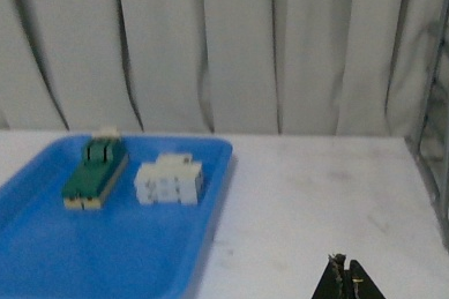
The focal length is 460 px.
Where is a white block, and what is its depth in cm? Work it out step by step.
Pixel: (169, 181)
Edge pixels: (135, 178), (202, 178)
Size in pixels = 202 − 135 = 67 px
True size ≈ 8.2 cm
Depth = focal length × true size ÷ size in pixels = 460 × 8.2 ÷ 67 = 56.3 cm
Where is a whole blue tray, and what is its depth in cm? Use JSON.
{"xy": [30, 259], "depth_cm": 50.2}
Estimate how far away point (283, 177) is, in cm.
65.0
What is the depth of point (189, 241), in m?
0.48
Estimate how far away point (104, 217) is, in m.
0.56
